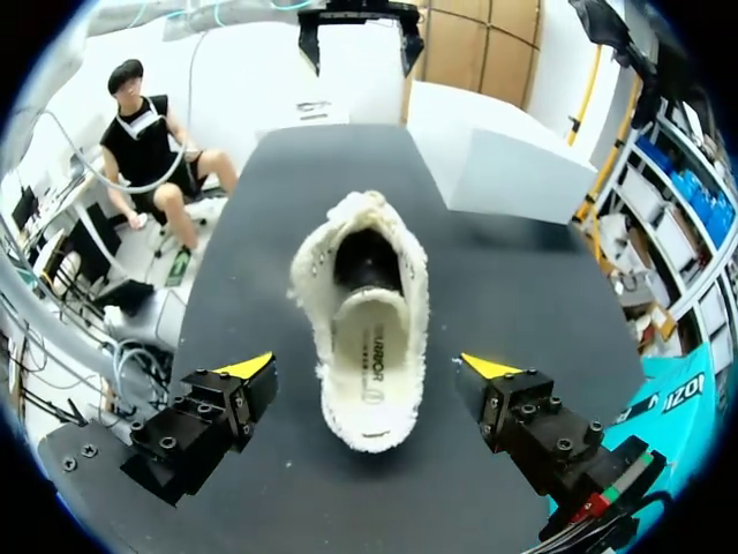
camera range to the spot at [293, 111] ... 111 cm
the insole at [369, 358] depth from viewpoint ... 19 cm
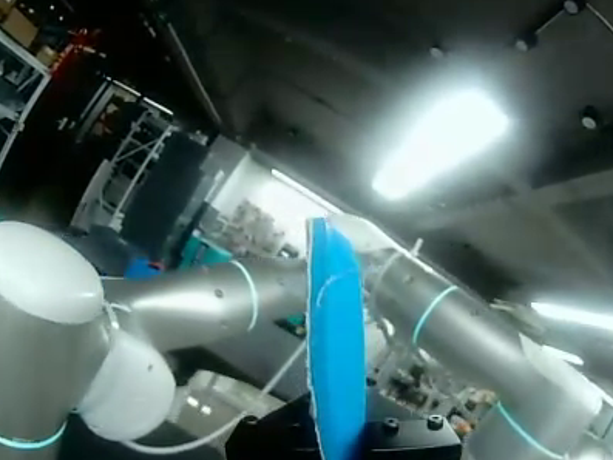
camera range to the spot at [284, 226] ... 618 cm
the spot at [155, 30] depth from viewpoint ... 334 cm
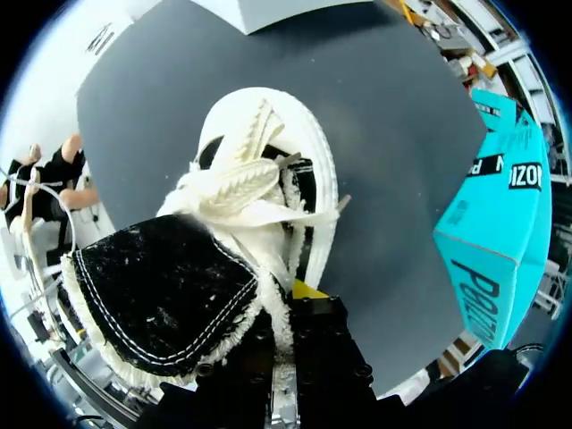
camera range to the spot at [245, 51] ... 19 cm
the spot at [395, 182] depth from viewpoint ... 21 cm
